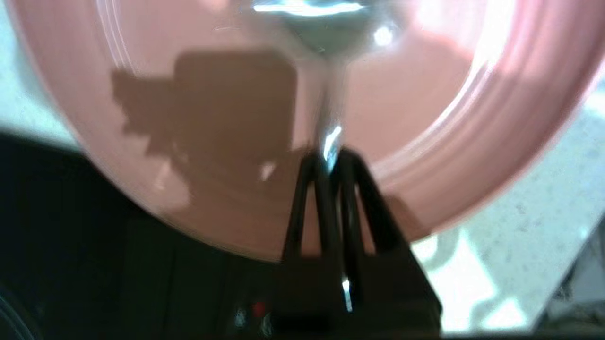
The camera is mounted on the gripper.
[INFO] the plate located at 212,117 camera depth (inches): 5
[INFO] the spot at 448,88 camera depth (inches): 5
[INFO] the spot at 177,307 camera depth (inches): 6
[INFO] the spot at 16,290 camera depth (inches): 6
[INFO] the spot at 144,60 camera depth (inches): 5
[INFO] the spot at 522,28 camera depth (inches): 4
